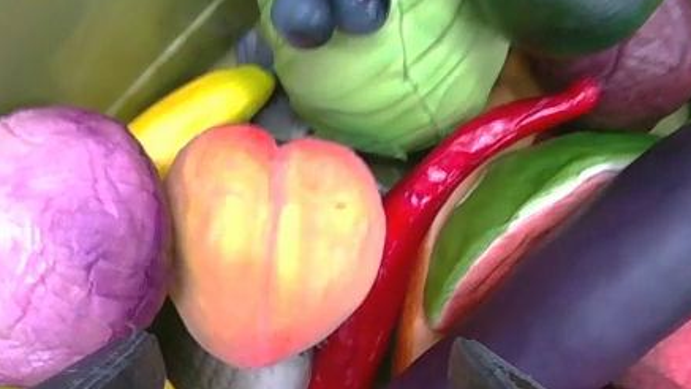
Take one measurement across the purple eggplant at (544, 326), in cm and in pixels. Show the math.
Real size ≈ 4.3 cm
Edge pixels: (505, 281), (598, 388)
Size in the image = sqrt((598 - 505)^2 + (388 - 281)^2) = 142 px
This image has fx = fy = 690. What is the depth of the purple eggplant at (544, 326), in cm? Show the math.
Depth = focal length * real size / size in the image = 690 * 4.3 / 142 = 20.9 cm
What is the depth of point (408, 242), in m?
0.245
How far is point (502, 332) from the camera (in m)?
0.206
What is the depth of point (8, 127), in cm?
18.2
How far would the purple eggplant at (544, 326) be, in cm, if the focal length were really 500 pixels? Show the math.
Depth = focal length * real size / size in the image = 500 * 4.3 / 142 = 15.1 cm
